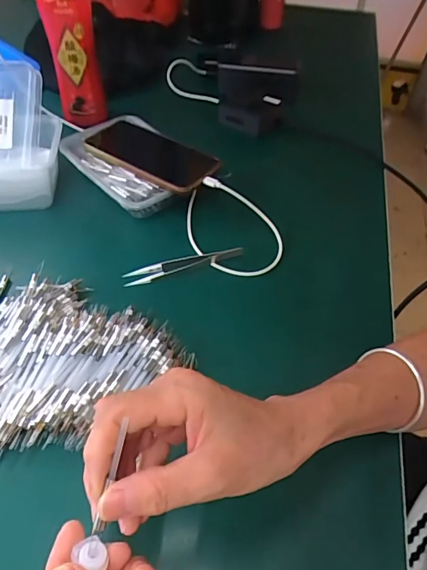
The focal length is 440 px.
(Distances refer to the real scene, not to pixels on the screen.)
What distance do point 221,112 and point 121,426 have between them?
21.69 inches

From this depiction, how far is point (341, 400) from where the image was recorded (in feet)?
0.91

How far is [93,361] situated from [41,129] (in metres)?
0.34

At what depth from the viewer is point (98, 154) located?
53.4 centimetres

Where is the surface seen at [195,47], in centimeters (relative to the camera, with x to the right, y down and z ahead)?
(-3.4, -46.5, 85.3)

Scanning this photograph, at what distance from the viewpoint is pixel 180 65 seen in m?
0.71

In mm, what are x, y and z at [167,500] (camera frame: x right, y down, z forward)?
(-22, 105, 212)

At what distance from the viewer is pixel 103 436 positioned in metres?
0.21

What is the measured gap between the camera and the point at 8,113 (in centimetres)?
52.6

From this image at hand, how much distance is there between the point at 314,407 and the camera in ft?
0.88

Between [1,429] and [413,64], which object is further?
[413,64]

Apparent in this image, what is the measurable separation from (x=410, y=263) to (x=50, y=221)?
4.785ft

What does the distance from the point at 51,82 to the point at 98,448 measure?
71.8cm

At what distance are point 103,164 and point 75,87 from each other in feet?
0.52

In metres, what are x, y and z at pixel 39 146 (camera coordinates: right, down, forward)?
(-0.217, -0.173, 0.543)

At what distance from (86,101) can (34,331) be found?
15.52 inches

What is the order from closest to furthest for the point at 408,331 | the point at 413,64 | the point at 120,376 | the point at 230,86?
1. the point at 120,376
2. the point at 230,86
3. the point at 408,331
4. the point at 413,64

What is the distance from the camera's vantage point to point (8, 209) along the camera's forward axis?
0.52m

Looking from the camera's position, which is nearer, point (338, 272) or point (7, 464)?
point (7, 464)

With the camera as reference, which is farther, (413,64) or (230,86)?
(413,64)

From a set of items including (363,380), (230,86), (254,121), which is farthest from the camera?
(230,86)

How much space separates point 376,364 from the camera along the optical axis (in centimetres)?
32.6

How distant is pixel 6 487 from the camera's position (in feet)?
1.00
